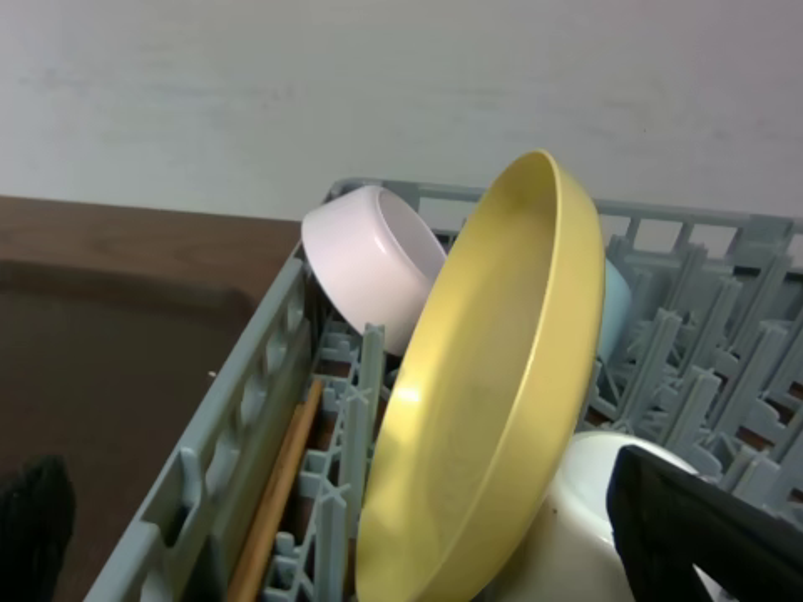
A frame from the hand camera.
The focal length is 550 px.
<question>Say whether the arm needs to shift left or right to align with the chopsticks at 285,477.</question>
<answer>left</answer>
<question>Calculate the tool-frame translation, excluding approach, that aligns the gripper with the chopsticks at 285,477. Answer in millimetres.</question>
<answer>left by 23 mm, down by 127 mm</answer>
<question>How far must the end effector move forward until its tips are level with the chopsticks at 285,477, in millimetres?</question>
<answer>roughly 142 mm</answer>
